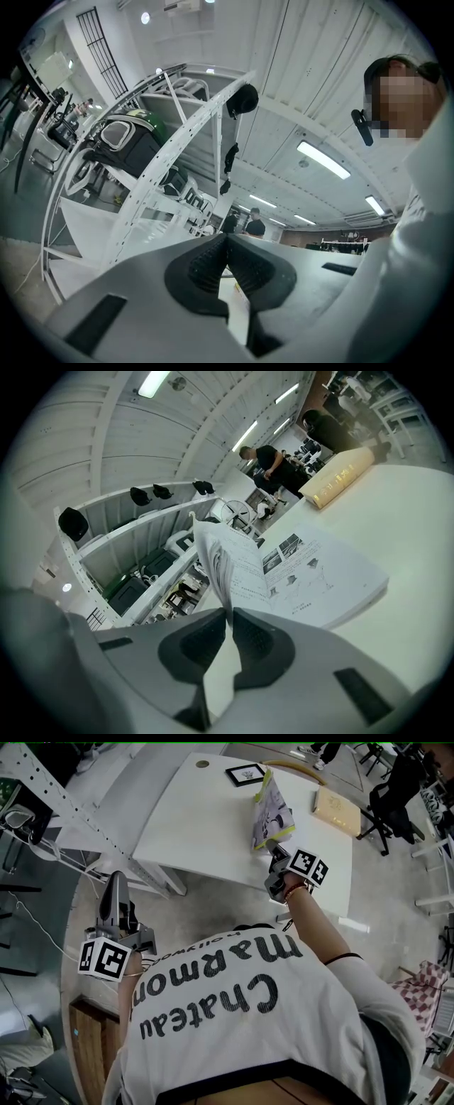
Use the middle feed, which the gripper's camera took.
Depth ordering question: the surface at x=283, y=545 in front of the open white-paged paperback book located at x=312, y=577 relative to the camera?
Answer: no
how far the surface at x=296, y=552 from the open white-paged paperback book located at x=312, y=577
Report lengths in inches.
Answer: It's about 3.1 in.
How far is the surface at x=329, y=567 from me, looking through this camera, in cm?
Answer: 11.6 cm, roughly.
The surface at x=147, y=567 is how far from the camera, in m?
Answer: About 0.633 m.
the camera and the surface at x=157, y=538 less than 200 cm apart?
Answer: yes
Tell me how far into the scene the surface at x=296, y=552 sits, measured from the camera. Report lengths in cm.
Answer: About 19.8 cm.
